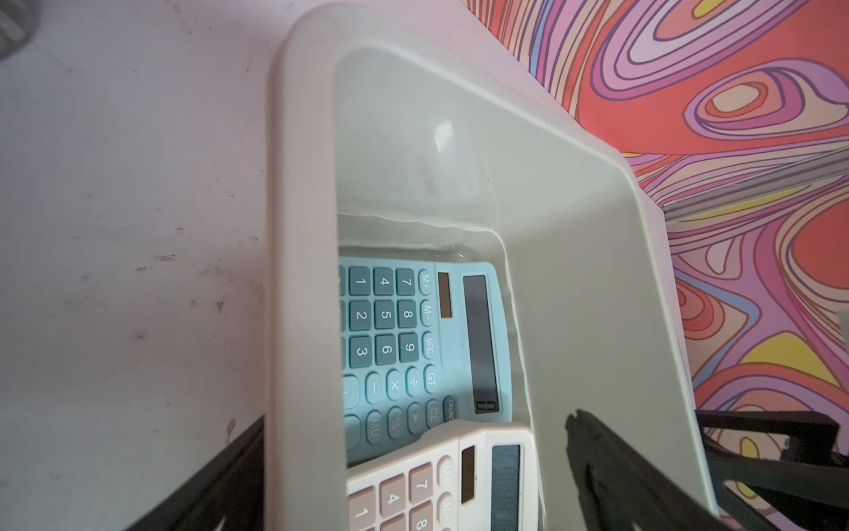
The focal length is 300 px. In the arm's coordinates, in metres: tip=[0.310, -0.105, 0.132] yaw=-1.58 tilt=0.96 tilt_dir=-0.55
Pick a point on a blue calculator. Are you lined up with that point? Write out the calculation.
Blue calculator: at (426, 351)
Spot straight below the gripper: (314, 396)
Offset right in the picture ≈ 0.057 m
Offset up in the picture ≈ 0.026 m
Picture right, in the arm's axes = (cos(yaw), sin(yaw)) = (cos(-1.58), sin(-1.58)) = (-0.009, -1.000)
Picture up, in the arm's axes = (-sin(yaw), cos(yaw)) = (1.000, -0.009)
Move = offset right × picture right + offset up × picture up = 0.057 × (-0.009, -1.000) + 0.026 × (1.000, -0.009) = (0.025, -0.057) m
Goal = tip + move = (0.310, -0.105) + (0.025, -0.057) = (0.335, -0.162) m
Distance to move = √(0.025² + (-0.057)²) = 0.062 m
Lined up (within 0.02 m)? 0.062 ≥ 0.02, so no
